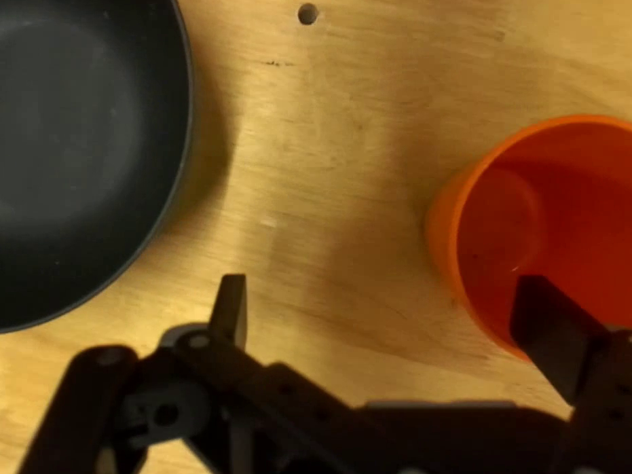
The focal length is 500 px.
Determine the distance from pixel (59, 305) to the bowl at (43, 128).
The distance separating pixel (59, 305) and the bowl at (43, 128) is roughly 100 millimeters.
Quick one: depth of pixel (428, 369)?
The distance between the camera and pixel (428, 369) comes out to 253 millimeters.
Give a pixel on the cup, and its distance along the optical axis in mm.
(606, 217), 201 millimeters
